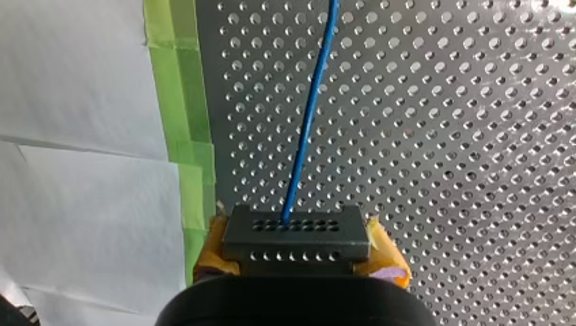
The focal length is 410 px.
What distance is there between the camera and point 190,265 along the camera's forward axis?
49.2 centimetres

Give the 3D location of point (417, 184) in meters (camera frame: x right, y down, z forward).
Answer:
(0.124, 0.009, 0.398)

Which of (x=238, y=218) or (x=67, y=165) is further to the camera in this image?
(x=67, y=165)

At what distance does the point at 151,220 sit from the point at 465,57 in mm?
370

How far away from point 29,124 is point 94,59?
0.126 m

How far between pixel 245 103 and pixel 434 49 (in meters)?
0.175

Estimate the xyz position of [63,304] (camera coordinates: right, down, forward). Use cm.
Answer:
(-33.3, 19.2, 60.4)

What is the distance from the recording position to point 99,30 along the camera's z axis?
0.391m

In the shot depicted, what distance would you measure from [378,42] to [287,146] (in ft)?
0.417

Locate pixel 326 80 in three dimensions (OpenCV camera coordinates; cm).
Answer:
(3.3, -8.5, 37.1)

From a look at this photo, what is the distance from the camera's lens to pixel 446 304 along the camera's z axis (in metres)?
0.457

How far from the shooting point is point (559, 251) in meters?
0.402

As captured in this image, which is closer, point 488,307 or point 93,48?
point 93,48

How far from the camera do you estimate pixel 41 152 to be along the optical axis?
46.6 centimetres

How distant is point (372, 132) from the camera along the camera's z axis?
384 millimetres

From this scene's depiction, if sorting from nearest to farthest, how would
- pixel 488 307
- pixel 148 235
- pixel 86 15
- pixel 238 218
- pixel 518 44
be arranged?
pixel 238 218 → pixel 518 44 → pixel 86 15 → pixel 488 307 → pixel 148 235

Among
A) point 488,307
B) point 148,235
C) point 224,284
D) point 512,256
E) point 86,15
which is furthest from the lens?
point 148,235

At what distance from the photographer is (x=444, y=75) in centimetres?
35.1

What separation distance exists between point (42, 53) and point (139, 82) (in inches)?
4.16

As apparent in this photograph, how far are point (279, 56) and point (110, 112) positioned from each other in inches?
7.48

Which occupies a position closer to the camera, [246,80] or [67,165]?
[246,80]

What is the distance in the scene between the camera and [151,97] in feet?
1.342

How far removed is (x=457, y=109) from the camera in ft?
1.201
